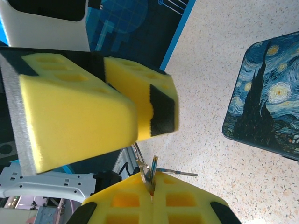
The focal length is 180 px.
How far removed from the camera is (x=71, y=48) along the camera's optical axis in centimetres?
12.1

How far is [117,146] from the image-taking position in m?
0.060

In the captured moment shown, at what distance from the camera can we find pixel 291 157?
0.162 metres

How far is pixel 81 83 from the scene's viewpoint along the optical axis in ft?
0.204

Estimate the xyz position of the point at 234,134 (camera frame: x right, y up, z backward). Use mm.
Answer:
(103, -25, -221)

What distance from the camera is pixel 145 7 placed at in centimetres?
64.1

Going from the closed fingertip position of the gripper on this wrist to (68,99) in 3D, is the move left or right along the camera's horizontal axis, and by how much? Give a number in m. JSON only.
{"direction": "left", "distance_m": 0.027}

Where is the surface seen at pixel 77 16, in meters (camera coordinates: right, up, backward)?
(-0.045, 0.061, -0.112)

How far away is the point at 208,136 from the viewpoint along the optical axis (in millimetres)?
365

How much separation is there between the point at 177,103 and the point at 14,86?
58 millimetres

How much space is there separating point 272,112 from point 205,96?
22.7 centimetres

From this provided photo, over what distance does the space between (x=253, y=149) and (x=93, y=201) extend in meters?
0.273

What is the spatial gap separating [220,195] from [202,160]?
7.7 centimetres

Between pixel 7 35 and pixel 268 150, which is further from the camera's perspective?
pixel 268 150

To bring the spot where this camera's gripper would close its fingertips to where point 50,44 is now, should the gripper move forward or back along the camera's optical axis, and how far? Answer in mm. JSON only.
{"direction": "forward", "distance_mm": 20}

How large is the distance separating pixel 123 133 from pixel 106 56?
2.57 inches

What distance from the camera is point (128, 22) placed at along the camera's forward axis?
25.34 inches

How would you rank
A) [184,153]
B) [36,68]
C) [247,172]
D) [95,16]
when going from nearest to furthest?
[36,68] → [247,172] → [184,153] → [95,16]

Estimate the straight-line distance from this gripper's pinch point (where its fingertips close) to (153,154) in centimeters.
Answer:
45.9

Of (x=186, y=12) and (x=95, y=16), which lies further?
(x=186, y=12)

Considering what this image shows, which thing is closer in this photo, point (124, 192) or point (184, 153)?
point (124, 192)

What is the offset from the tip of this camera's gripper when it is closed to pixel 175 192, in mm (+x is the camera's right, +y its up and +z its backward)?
(8, 4, 22)

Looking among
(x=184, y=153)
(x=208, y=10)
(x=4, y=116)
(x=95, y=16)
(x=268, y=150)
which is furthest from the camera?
(x=95, y=16)

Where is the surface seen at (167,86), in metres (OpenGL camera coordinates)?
(0.008, 0.013, -0.082)

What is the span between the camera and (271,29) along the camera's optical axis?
0.308m

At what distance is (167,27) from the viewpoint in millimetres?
688

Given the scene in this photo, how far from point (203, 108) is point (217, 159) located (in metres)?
0.120
